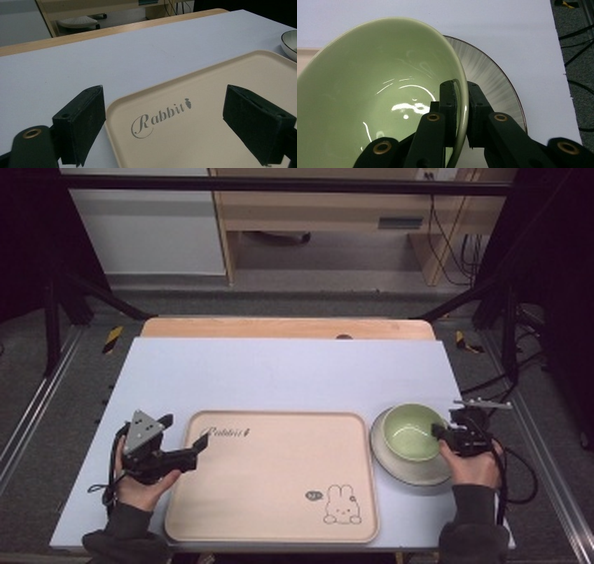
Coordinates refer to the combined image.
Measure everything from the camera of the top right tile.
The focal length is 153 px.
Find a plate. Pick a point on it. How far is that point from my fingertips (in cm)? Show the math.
Where the fingertips would meet: at (457, 92), depth ≈ 11.2 cm
Plate: at (492, 76), depth ≈ 12.9 cm
Ahead = object depth - fingertip depth = 12.9 - 11.2 = 1.7 cm
Right of the fingertips ≈ 3.1 cm
Down from the fingertips ≈ -1.3 cm
Distance = √(ahead² + right² + down²) = √(1.7² + 3.1² + (-1.3)²) = 3.8 cm
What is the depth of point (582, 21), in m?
1.01
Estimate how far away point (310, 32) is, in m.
0.22
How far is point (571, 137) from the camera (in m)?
0.13
